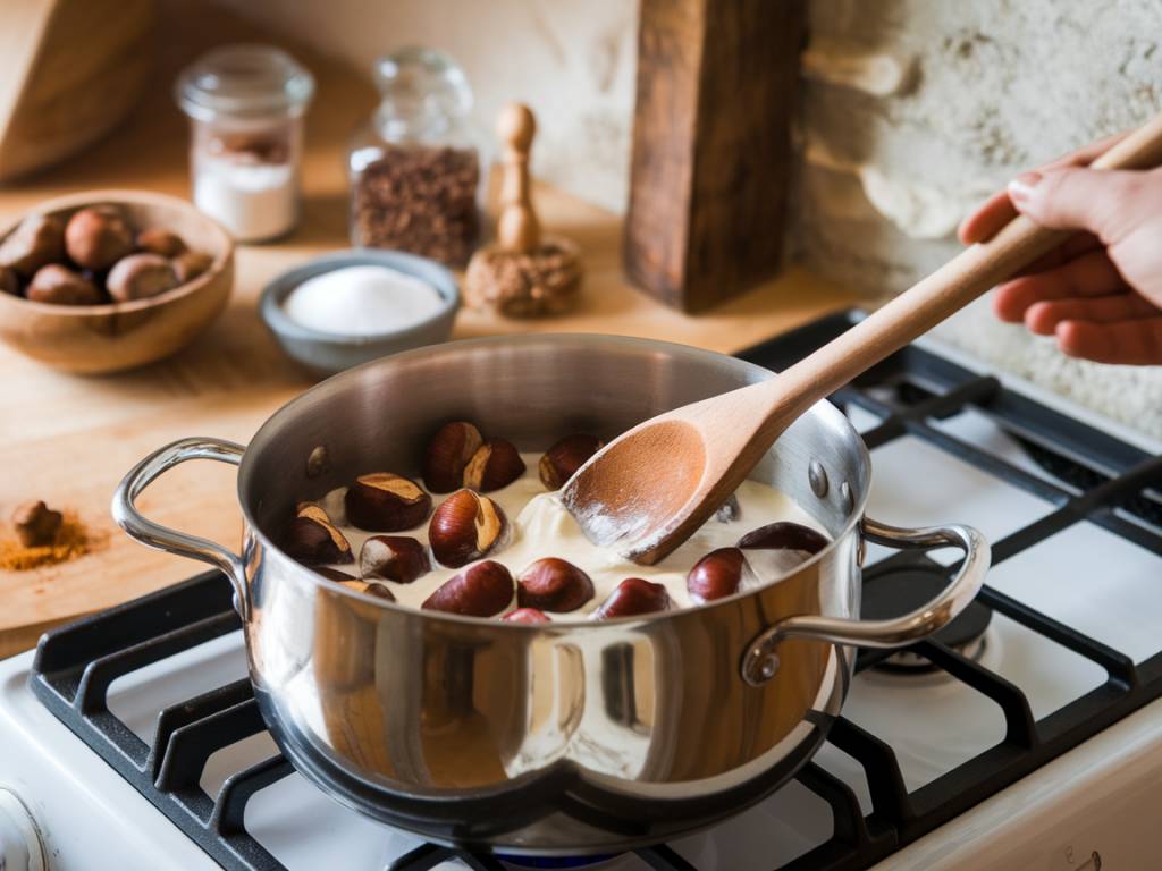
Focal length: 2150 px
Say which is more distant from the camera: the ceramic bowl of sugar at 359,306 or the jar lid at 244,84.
The jar lid.

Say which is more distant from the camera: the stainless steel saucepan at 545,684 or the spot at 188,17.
The spot at 188,17.

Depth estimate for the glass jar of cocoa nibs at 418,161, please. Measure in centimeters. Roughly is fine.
~121 cm.

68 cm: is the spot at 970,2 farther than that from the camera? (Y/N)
Y.

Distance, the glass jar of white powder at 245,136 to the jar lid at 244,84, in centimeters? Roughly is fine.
~5 cm.

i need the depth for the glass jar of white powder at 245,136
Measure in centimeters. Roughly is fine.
~123 cm.

